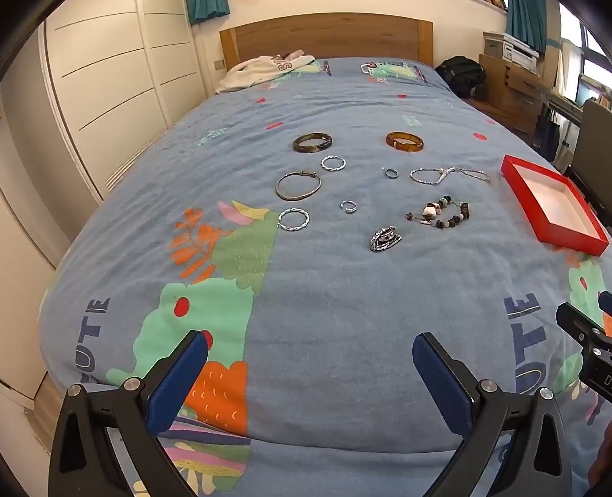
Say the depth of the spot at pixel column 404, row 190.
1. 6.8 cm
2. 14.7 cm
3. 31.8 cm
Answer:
3
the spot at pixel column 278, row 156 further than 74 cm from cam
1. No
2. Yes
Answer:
1
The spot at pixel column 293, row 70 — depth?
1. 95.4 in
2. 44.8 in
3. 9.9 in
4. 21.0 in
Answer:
2
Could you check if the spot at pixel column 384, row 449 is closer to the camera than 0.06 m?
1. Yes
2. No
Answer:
2
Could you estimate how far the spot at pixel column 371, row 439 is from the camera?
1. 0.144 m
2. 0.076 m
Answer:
1
